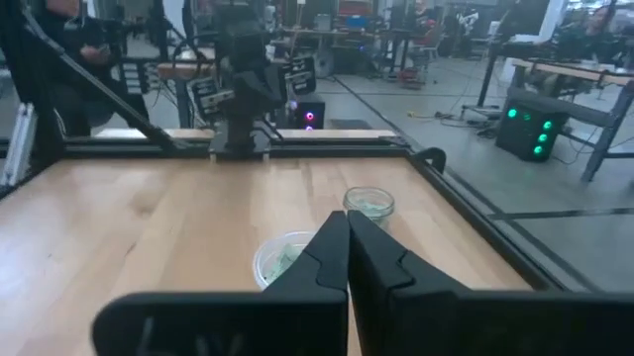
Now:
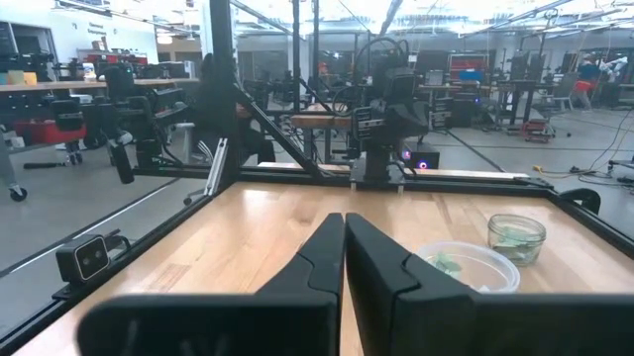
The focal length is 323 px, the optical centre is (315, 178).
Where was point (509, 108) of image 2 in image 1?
[389, 56]
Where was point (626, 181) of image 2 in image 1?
[473, 123]
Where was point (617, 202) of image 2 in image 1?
[465, 143]
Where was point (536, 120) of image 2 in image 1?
[410, 68]
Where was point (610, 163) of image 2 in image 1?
[463, 108]
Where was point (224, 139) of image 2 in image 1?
[28, 105]
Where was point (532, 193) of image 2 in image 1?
[393, 153]
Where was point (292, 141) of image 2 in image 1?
[131, 107]
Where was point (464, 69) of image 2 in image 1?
[350, 15]
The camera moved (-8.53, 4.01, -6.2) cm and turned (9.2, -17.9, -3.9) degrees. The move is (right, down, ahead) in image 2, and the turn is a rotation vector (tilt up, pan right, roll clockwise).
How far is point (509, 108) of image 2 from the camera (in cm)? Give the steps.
In image 1: (389, 56)
Lens distortion: small
Corrected for the turn = (389, 56) rotated by (-9.2, 17.9, 3.9) degrees = (508, 110)
Disparity in y = 110 − 108 = 2 px, too small to triangulate
Depth ≈ 475.5 cm
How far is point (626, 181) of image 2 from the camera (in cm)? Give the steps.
In image 1: (473, 123)
Lens distortion: small
Corrected for the turn = (473, 123) rotated by (-9.2, 17.9, 3.9) degrees = (626, 186)
Disparity in y = 186 − 181 = 5 px, too small to triangulate
Depth ≈ 317.6 cm
